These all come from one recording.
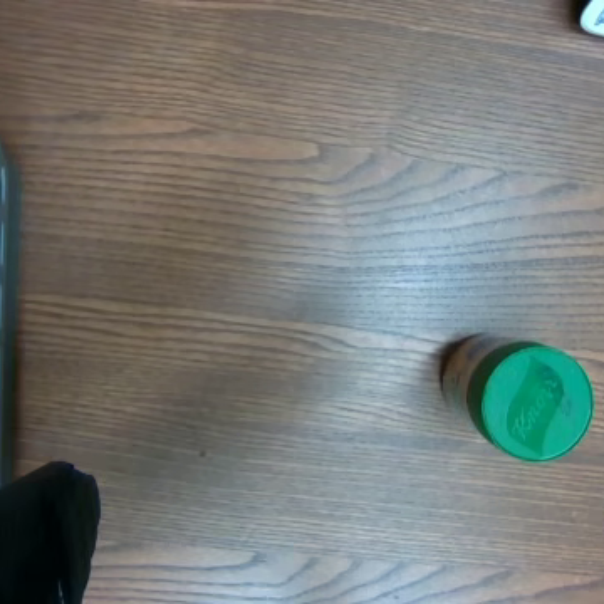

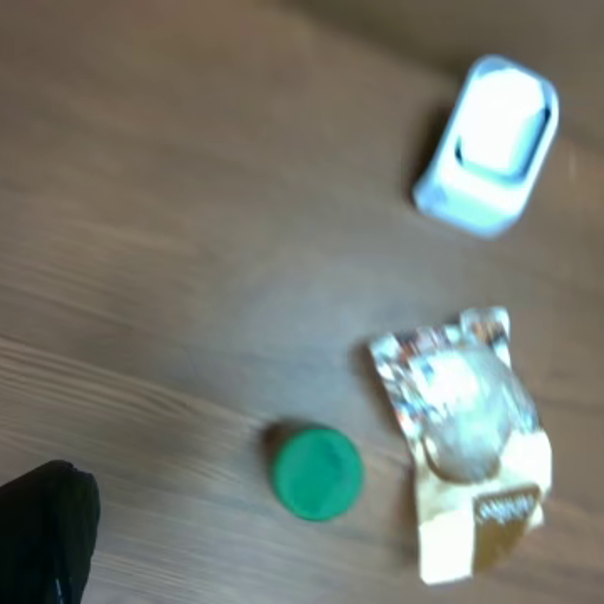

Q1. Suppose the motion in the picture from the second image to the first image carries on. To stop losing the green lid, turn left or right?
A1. right

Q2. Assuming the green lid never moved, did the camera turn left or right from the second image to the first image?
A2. left

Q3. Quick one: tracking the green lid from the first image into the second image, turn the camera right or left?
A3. left

